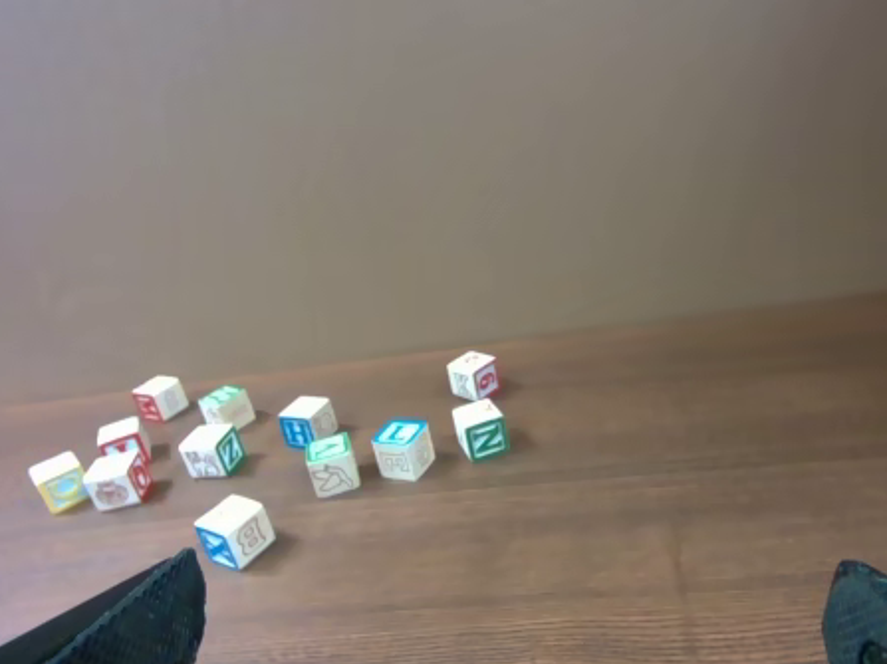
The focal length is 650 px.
Query: Please estimate the fingertips' distance from the blue-marked cube @ (308, 419). (Unit: inches) Digits only.
Result: 16.8
Query: Left/right offset of the green-marked cube @ (479, 419) with respect to the end effector, in inches? Digits only. Use signs: + is left.
Result: 1.1
Query: How far ahead of the fingertips is the green-marked cube @ (479, 419), measured along the gripper's pointing direction, in inches? Digits only.
Result: 12.6
